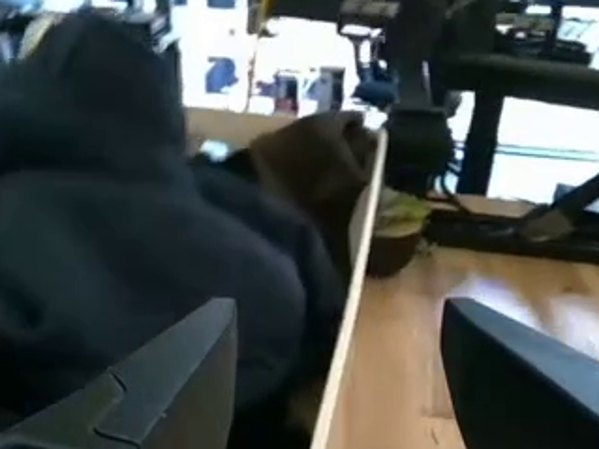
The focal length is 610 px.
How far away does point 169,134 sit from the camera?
9.12 inches

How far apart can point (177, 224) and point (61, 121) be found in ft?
0.18

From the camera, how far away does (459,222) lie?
0.78 metres

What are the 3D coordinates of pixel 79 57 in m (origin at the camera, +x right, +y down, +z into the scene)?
(-0.082, -0.062, 0.221)

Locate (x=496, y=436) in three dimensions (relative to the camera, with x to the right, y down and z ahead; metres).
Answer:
(0.027, 0.029, 0.084)

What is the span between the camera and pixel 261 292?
23.2cm

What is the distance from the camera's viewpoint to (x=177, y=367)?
0.08 meters

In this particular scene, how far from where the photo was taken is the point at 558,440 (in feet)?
0.22

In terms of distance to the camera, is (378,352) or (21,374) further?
(378,352)

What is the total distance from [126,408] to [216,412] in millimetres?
26

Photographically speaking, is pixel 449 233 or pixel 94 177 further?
pixel 449 233

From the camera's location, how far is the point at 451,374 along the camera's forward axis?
10.0cm

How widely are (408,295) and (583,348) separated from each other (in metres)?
0.17

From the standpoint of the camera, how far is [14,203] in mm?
201

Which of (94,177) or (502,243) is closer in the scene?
(94,177)

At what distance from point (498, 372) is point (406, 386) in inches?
17.59

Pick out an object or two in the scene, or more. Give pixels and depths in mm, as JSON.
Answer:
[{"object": "dark clothes", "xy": [40, 235], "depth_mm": 197}]

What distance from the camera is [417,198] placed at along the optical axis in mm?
723
